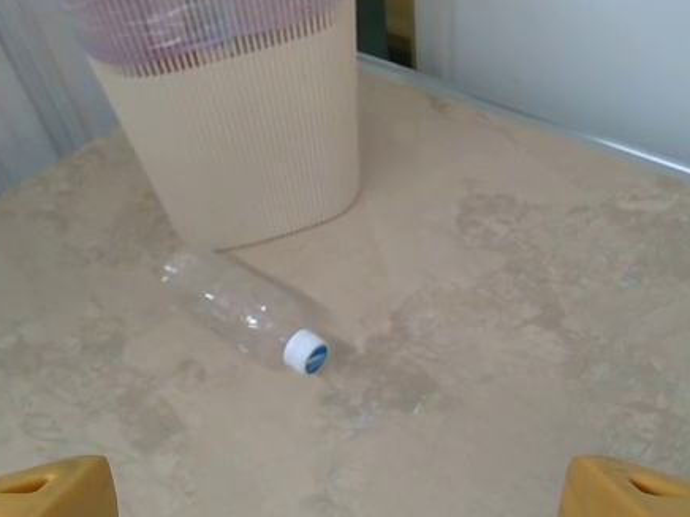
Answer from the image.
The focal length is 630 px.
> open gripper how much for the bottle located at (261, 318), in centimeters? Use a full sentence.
The bottle located at (261, 318) measures 6.1 cm across.
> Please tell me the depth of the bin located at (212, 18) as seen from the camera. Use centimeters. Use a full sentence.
In camera coordinates, the bin located at (212, 18) has a depth of 44.5 cm.
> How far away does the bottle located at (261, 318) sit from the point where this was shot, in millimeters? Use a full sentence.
Along the camera's viewing axis, the bottle located at (261, 318) is 493 mm out.
